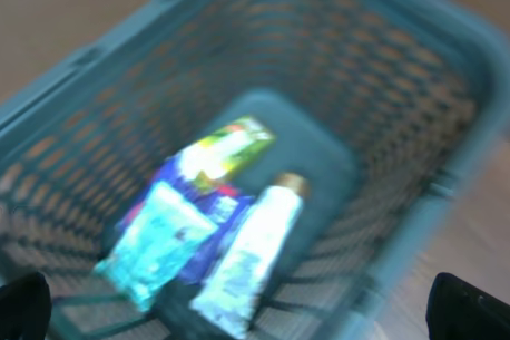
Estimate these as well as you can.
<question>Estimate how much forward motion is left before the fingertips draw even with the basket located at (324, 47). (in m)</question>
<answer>0.41</answer>
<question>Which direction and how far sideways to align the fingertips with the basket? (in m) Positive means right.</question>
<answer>0.12</answer>
